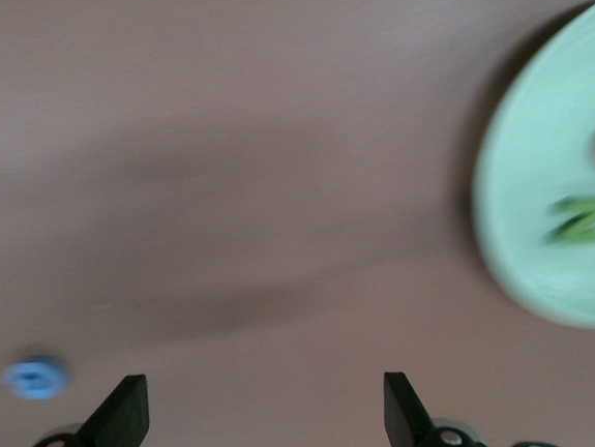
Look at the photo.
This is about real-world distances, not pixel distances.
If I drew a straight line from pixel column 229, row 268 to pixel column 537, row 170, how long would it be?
20.3 centimeters
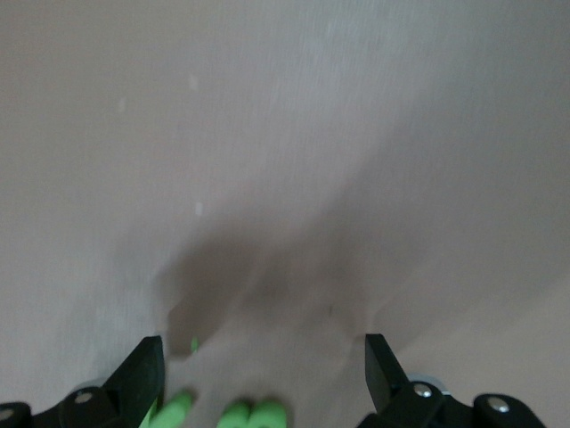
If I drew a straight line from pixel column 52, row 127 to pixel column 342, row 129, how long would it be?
12.2 centimeters
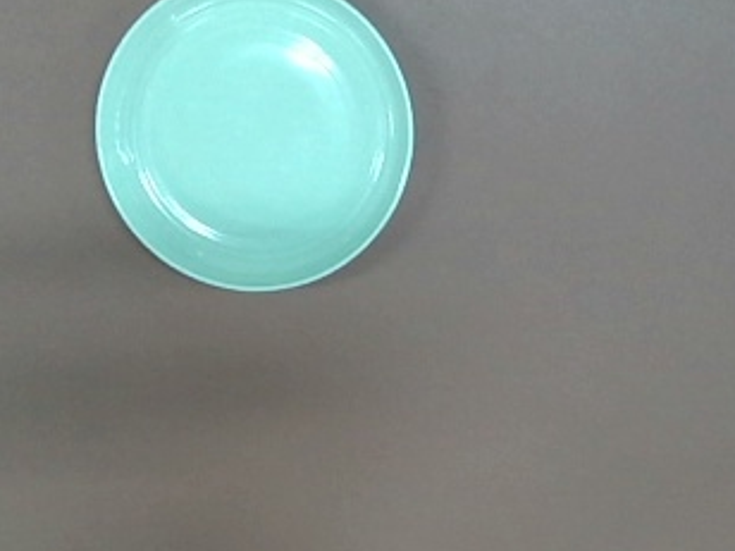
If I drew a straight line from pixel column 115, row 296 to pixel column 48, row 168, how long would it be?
9.6 centimeters
